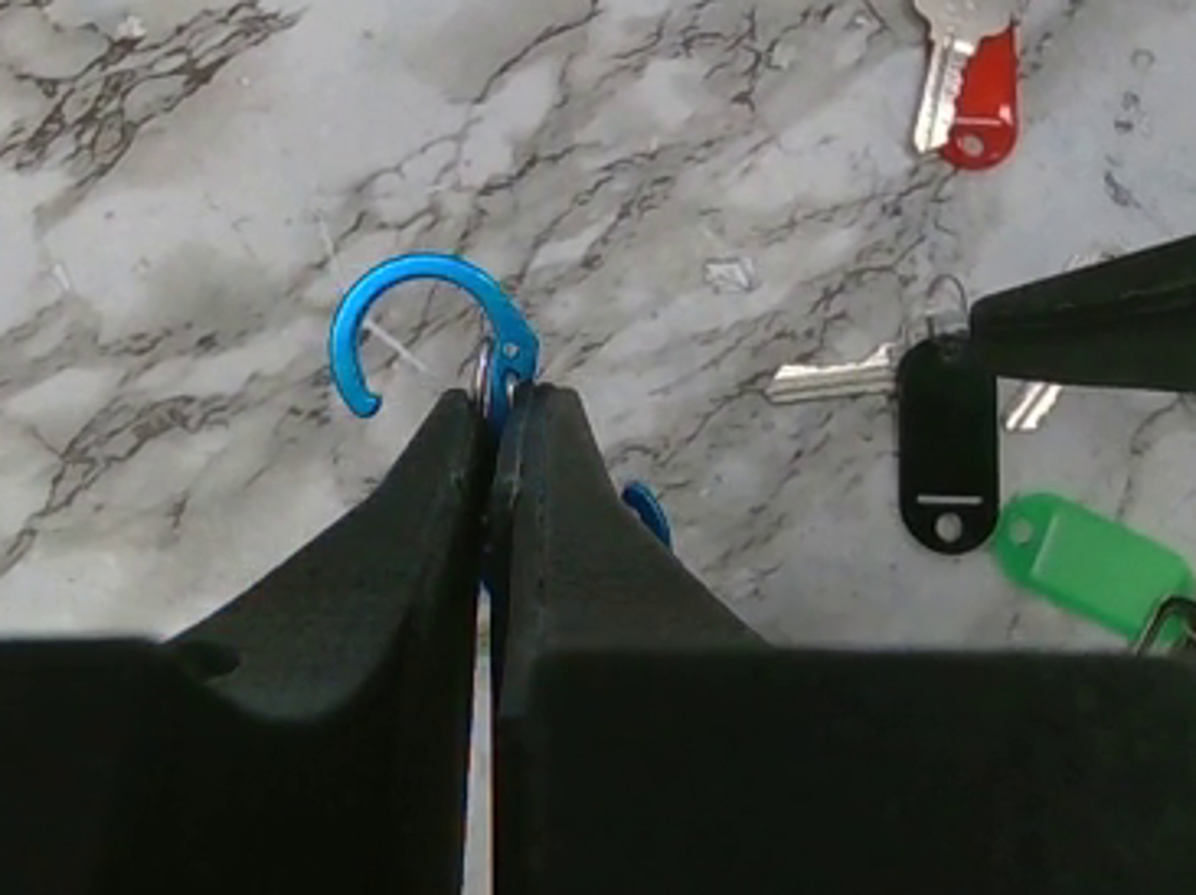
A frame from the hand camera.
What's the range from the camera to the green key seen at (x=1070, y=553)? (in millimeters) 283
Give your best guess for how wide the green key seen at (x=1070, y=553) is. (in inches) 0.9
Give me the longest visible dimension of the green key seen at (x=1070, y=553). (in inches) 1.6
